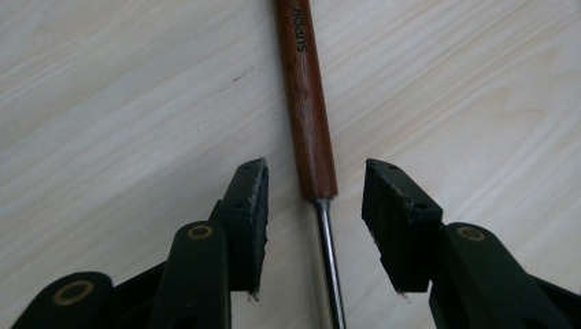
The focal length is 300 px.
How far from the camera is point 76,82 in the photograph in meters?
0.142

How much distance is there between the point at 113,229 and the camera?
139mm

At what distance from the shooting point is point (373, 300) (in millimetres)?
146

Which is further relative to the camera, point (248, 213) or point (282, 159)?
point (282, 159)

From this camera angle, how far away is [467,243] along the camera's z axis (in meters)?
0.066

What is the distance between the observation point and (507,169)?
15.6 cm

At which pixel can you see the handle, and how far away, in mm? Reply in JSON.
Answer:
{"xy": [306, 103], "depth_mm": 139}

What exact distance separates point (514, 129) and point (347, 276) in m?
0.118

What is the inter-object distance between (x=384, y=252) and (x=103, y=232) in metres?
0.127

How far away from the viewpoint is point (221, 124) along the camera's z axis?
0.479ft

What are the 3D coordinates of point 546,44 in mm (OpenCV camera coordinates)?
(140, -66, 162)

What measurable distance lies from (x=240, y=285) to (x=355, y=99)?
0.359ft

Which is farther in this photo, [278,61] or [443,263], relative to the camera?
[278,61]

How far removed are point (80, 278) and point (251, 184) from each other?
0.045 metres

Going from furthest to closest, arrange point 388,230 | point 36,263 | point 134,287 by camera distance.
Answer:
point 36,263 → point 388,230 → point 134,287

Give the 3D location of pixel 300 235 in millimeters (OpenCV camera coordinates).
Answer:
(5, 34, 145)

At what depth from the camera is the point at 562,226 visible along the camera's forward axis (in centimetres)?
15.6

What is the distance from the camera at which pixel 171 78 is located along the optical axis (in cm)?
14.5
